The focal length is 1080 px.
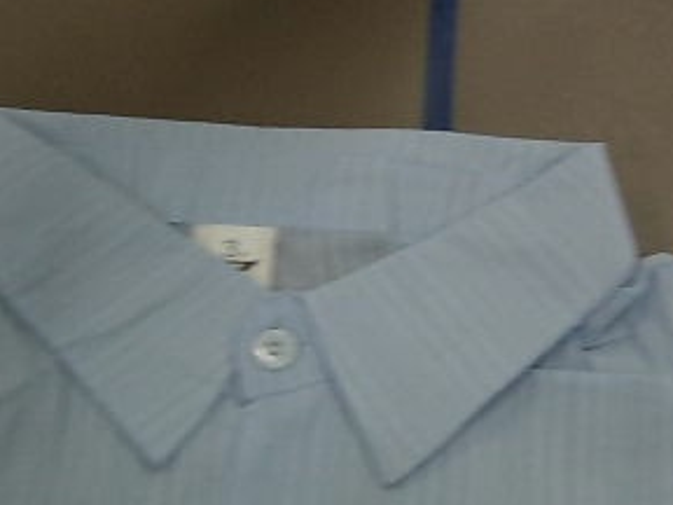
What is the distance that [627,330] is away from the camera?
32.5 cm

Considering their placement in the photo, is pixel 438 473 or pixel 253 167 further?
pixel 253 167

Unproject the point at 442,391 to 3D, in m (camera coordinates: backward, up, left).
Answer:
(-0.313, -0.040, -0.031)

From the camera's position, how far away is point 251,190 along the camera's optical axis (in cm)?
34.9

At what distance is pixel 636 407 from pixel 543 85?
4.74 inches

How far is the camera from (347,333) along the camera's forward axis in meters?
0.322

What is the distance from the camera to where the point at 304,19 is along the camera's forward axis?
1.274ft

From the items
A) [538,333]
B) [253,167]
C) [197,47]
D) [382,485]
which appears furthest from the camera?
[197,47]

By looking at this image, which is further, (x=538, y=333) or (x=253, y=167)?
(x=253, y=167)

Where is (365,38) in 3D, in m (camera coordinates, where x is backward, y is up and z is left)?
(-0.384, 0.075, -0.010)

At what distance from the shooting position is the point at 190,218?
343 millimetres

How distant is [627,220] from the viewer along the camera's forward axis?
346mm

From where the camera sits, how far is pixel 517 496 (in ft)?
0.976

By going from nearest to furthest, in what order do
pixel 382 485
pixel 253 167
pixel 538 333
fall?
pixel 382 485 → pixel 538 333 → pixel 253 167

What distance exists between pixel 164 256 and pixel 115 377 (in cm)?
4.3

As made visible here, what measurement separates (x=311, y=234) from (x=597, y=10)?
139 millimetres

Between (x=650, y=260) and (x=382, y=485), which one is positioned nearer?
(x=382, y=485)

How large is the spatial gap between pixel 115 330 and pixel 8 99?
0.327 feet

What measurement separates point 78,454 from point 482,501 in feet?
0.374

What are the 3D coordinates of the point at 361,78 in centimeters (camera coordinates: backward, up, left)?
(-37.4, 5.9, -0.8)

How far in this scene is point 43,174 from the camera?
351mm

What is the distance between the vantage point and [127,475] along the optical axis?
11.71 inches

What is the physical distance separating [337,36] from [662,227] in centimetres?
12.9
